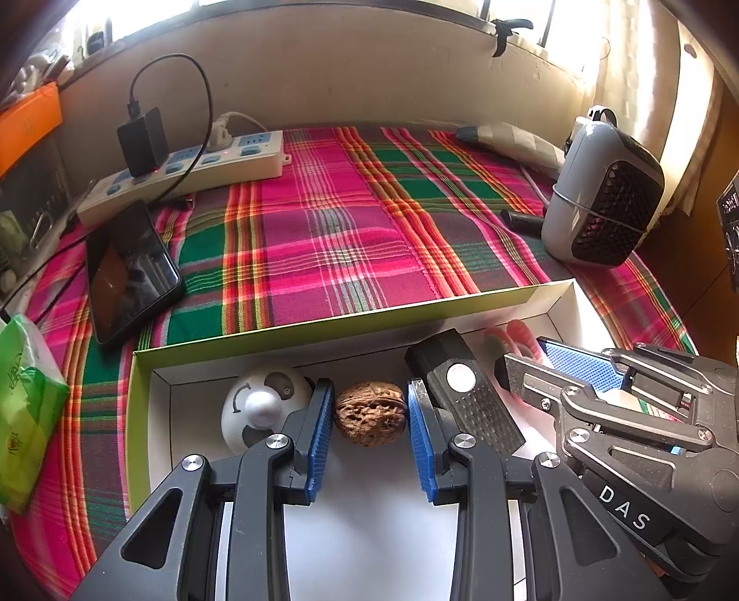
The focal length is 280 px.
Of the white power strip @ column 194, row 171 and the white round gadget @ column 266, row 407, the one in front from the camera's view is the white round gadget.
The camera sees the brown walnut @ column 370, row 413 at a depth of 101 mm.
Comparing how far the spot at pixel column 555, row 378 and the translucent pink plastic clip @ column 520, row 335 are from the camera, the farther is the translucent pink plastic clip @ column 520, row 335.
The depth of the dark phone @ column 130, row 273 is 146 mm.
